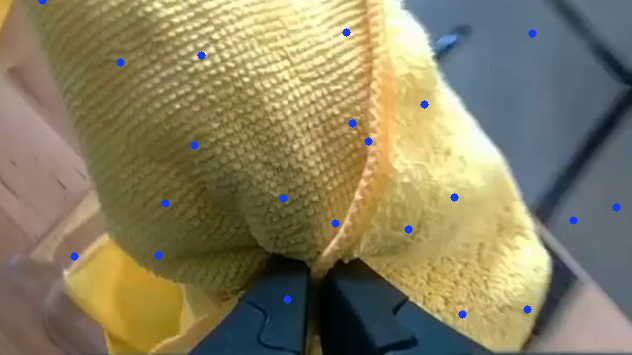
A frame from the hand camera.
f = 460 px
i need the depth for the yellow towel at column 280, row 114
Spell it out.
Eighty-seven millimetres.

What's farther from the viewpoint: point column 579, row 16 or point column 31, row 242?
Point column 579, row 16.

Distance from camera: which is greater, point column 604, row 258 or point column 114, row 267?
Point column 604, row 258.

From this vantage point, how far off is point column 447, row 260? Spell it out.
One hundred eighteen millimetres.

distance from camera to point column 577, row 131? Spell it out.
One thousand five hundred ninety-six millimetres.

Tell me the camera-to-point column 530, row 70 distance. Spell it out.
One thousand five hundred seventy-one millimetres.

